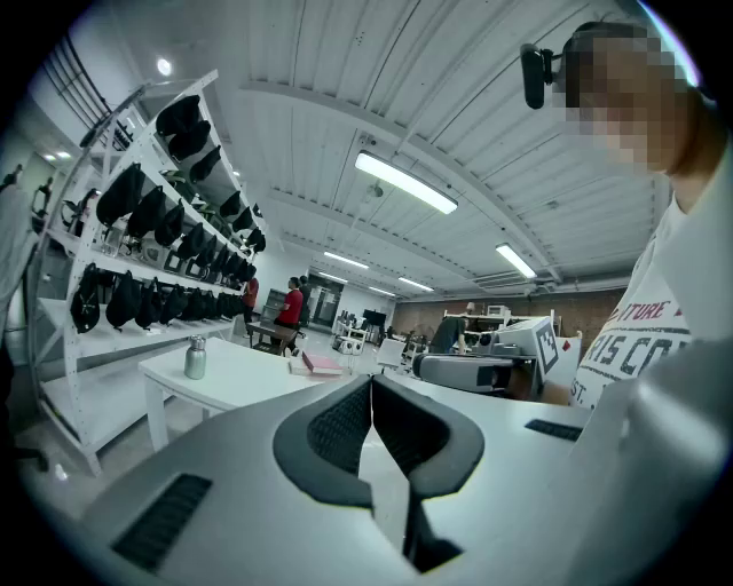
Prompt: i need the depth for the point at (x=364, y=145)
[m] No need to be exact.
Response: 1.6

Prompt: i need the depth for the point at (x=482, y=324)
[m] No need to be exact.
Response: 3.7

Prompt: i need the depth for the point at (x=351, y=282)
[m] No need to be exact.
Response: 5.2

Prompt: i need the depth for the point at (x=441, y=149)
[m] No need to be exact.
Response: 1.4

Prompt: i need the depth for the point at (x=402, y=183)
[m] No need to be exact.
Response: 1.6

Prompt: i need the depth for the point at (x=227, y=374)
[m] No need to be exact.
Response: 0.5

Prompt: Give the depth of the point at (x=346, y=258) relative to the camera. [m] No need to be exact.
Response: 4.4

